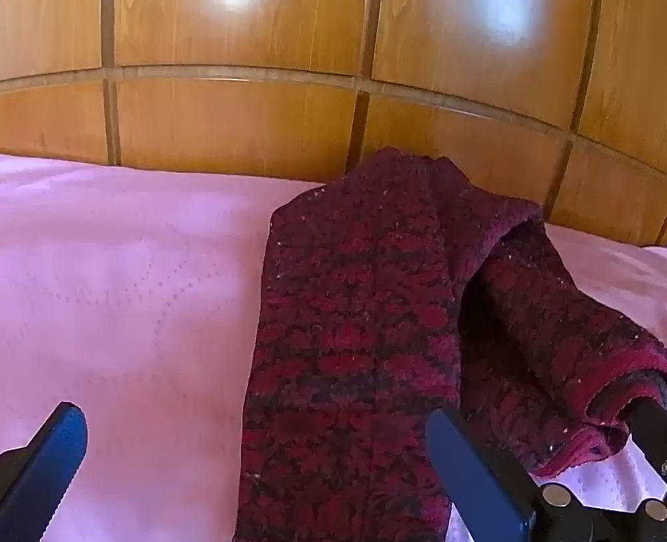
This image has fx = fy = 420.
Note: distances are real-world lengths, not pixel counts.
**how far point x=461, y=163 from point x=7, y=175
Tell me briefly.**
Just about 67.9 centimeters.

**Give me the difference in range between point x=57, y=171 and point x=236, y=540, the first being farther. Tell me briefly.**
The gap is 31.6 centimeters.

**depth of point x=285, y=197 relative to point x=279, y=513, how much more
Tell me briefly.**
Roughly 31.5 centimeters.

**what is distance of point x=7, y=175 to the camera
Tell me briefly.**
44.1 centimeters, roughly.

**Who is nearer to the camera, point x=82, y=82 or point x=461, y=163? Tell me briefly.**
Point x=82, y=82 sits closer.

